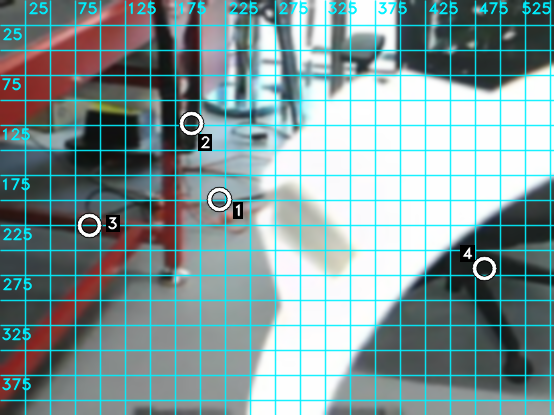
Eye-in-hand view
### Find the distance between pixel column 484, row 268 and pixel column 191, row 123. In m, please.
0.75 m.

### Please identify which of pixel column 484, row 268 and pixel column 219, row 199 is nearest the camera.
Pixel column 484, row 268.

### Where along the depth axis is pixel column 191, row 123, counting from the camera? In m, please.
2.11 m.

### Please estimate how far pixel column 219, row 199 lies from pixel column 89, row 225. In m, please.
0.50 m.

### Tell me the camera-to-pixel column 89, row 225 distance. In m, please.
2.24 m.

